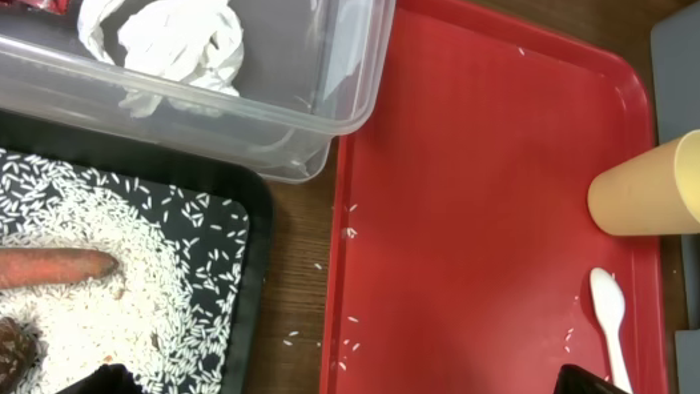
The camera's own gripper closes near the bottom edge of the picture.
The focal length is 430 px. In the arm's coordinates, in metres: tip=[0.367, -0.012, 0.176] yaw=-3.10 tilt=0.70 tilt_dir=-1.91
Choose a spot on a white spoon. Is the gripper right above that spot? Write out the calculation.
White spoon: at (607, 297)
Where the gripper would land: (257, 343)
Gap right in the picture ≈ 0.288 m
Gap up in the picture ≈ 0.034 m
Picture right, in the arm's axes = (cos(yaw), sin(yaw)) = (cos(-3.10), sin(-3.10)) = (-0.999, -0.042)
Picture up, in the arm's axes = (-sin(yaw), cos(yaw)) = (0.042, -0.999)
Move = gap right × picture right + gap up × picture up = 0.288 × (-0.999, -0.042) + 0.034 × (0.042, -0.999) = (-0.286, -0.046) m
Target = tip + move = (0.367, -0.012) + (-0.286, -0.046) = (0.081, -0.058) m
Length of the move = √((-0.286)² + (-0.046)²) = 0.290 m
Lined up (within 0.02 m)? 0.290 ≥ 0.02, so no
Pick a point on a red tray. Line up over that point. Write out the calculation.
Red tray: at (513, 108)
Where the gripper would land: (257, 343)
Gap right in the picture ≈ 0.205 m
Gap up in the picture ≈ 0.190 m
Picture right, in the arm's axes = (cos(yaw), sin(yaw)) = (cos(-3.10), sin(-3.10)) = (-0.999, -0.042)
Picture up, in the arm's axes = (-sin(yaw), cos(yaw)) = (0.042, -0.999)
Move = gap right × picture right + gap up × picture up = 0.205 × (-0.999, -0.042) + 0.190 × (0.042, -0.999) = (-0.197, -0.198) m
Target = tip + move = (0.367, -0.012) + (-0.197, -0.198) = (0.170, -0.210) m
Length of the move = √((-0.197)² + (-0.198)²) = 0.279 m
Lined up before the move (within 0.02 m)? 0.279 ≥ 0.02, so no
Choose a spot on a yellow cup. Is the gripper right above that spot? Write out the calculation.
Yellow cup: at (672, 192)
Where the gripper would land: (257, 343)
Gap right in the picture ≈ 0.265 m
Gap up in the picture ≈ 0.101 m
Picture right, in the arm's axes = (cos(yaw), sin(yaw)) = (cos(-3.10), sin(-3.10)) = (-0.999, -0.042)
Picture up, in the arm's axes = (-sin(yaw), cos(yaw)) = (0.042, -0.999)
Move = gap right × picture right + gap up × picture up = 0.265 × (-0.999, -0.042) + 0.101 × (0.042, -0.999) = (-0.260, -0.112) m
Target = tip + move = (0.367, -0.012) + (-0.260, -0.112) = (0.107, -0.124) m
Length of the move = √((-0.260)² + (-0.112)²) = 0.283 m
Lined up (within 0.02 m)? 0.283 ≥ 0.02, so no
